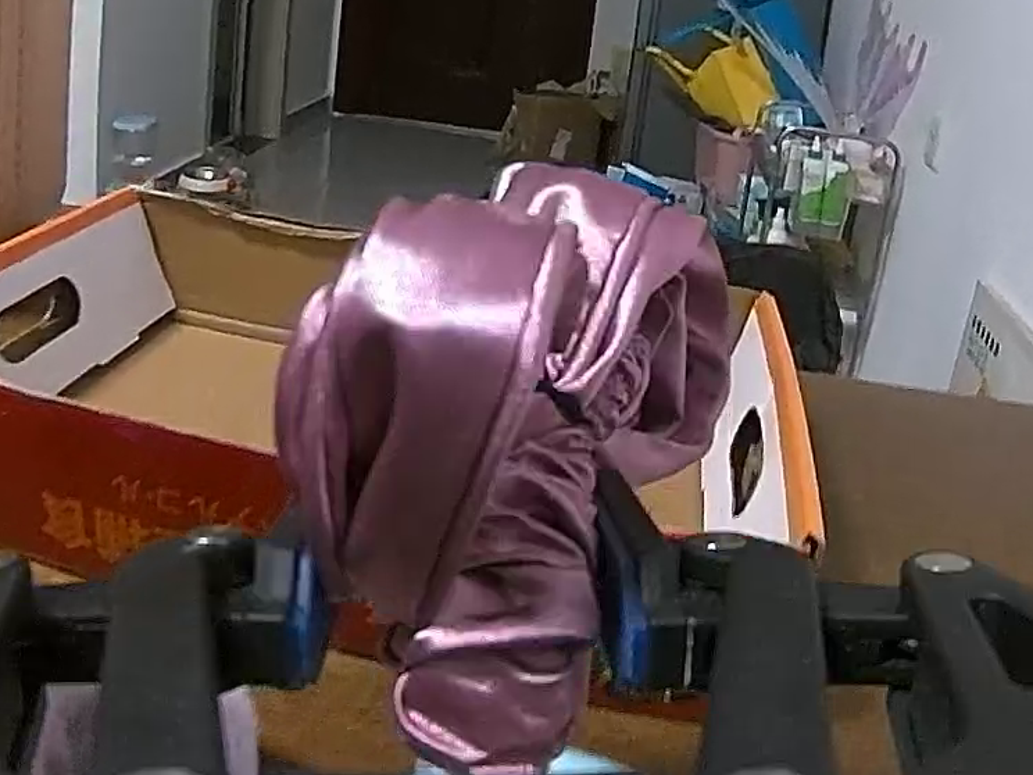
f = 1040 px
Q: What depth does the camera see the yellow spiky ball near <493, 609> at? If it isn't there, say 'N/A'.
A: N/A
Q: Find any box. Give the pixel, then the depth in cm. If it isn't there, say 'N/A'.
A: <202, 346>, 51.1cm
Q: how wide the bunched purple satin cloth near <490, 386> is? If it isn't there, say 'N/A'.
A: around 3.7cm
